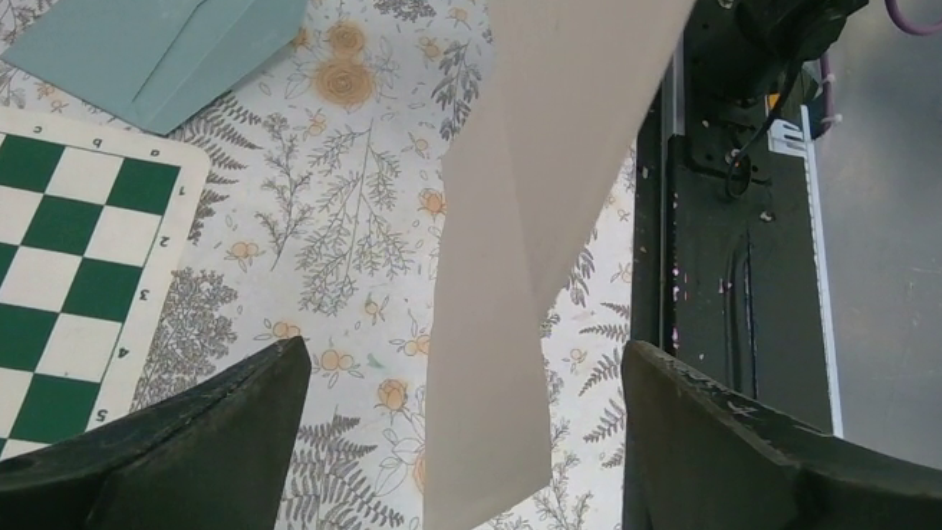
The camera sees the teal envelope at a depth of 458 mm.
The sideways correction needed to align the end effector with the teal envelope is 211 mm left.
